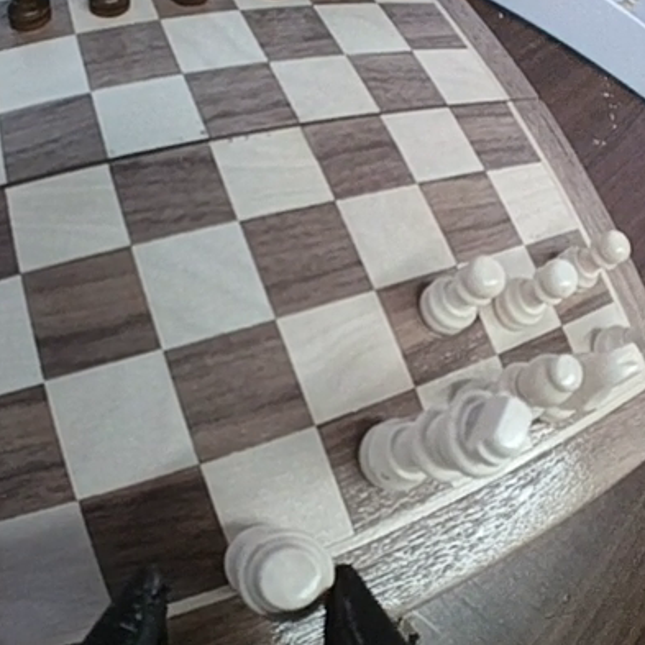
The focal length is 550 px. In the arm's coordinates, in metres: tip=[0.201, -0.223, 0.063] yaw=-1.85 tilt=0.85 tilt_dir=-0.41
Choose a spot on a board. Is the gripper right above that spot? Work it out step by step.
Board: pixel (100, 271)
Spot straight below the gripper: (248, 589)
Gap right in the picture ≈ -0.036 m
Gap up in the picture ≈ 0.075 m
Picture right, in the arm's axes = (cos(yaw), sin(yaw)) = (cos(-1.85), sin(-1.85)) = (-0.276, -0.961)
Picture up, in the arm's axes = (-sin(yaw), cos(yaw)) = (0.961, -0.276)
Move = gap right × picture right + gap up × picture up = -0.036 × (-0.276, -0.961) + 0.075 × (0.961, -0.276) = (0.082, 0.014) m
Target = tip + move = (0.201, -0.223) + (0.082, 0.014) = (0.283, -0.209) m
Distance to move = √(0.082² + 0.014²) = 0.083 m
Lined up (within 0.02 m)? 0.083 ≥ 0.02, so no
